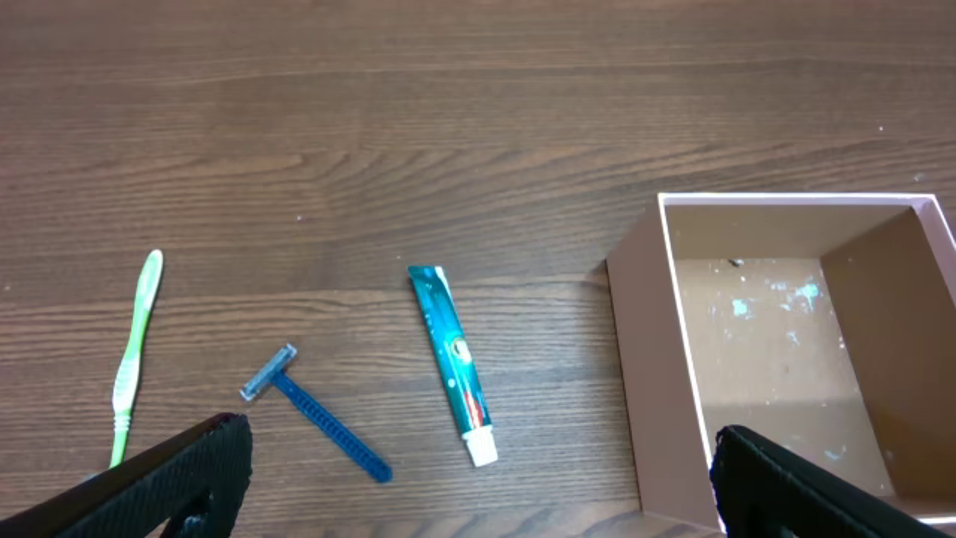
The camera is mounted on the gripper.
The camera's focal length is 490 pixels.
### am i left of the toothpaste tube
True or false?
False.

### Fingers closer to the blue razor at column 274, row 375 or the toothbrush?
blue razor

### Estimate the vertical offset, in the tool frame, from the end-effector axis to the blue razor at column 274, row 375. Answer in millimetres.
down: 138

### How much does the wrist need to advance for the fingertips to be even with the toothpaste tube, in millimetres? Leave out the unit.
195

